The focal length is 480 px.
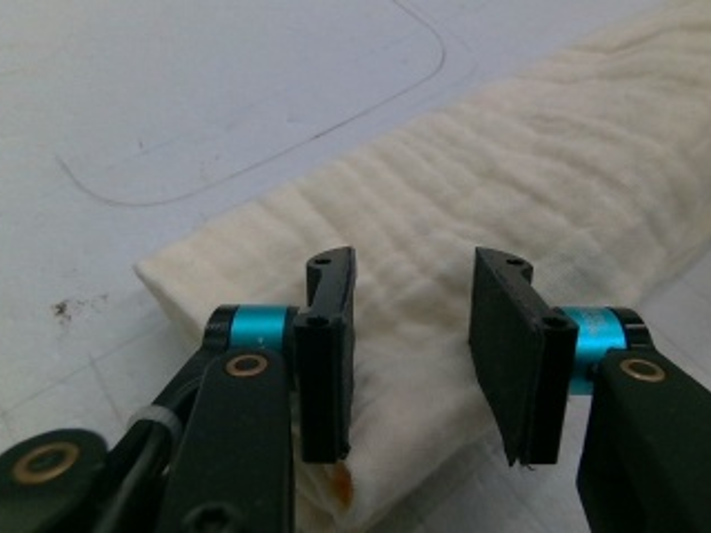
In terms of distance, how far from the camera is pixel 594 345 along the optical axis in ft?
0.241

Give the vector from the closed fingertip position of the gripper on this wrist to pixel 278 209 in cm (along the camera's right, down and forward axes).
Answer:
(-3.1, -2.1, 0.3)

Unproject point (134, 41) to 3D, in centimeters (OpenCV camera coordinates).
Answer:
(-8.4, -8.6, 18.5)

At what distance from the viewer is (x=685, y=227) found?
13.1 cm

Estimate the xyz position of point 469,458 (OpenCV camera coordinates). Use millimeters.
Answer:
(25, 43, 106)

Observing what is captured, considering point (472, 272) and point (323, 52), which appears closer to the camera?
point (472, 272)

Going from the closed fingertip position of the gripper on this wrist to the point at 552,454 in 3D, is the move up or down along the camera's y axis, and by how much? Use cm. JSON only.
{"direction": "down", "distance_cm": 2.1}

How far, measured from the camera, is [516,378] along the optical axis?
74 mm

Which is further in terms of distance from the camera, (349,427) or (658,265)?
(658,265)

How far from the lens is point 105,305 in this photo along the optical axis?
12.3 centimetres

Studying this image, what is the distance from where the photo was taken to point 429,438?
0.274ft

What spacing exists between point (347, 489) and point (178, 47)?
0.172 metres

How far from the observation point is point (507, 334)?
0.077m

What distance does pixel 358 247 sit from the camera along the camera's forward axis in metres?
0.108

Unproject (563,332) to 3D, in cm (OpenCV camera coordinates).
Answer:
(3.0, 0.9, 6.8)

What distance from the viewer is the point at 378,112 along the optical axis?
168mm

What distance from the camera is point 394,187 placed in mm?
124

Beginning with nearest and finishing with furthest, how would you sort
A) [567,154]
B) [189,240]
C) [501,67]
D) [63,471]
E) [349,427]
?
[63,471], [349,427], [189,240], [567,154], [501,67]

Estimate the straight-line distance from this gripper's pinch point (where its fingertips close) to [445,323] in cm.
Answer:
1.8

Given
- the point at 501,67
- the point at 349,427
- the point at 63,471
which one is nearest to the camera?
the point at 63,471

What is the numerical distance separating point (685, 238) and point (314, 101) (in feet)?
0.410

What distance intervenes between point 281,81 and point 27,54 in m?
0.093

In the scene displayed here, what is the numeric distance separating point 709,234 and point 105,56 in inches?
8.39

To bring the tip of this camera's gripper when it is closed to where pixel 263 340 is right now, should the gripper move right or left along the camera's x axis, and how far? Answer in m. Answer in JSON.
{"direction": "left", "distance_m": 0.027}

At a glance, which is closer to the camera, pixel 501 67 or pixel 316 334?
pixel 316 334

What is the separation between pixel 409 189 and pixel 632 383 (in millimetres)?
73
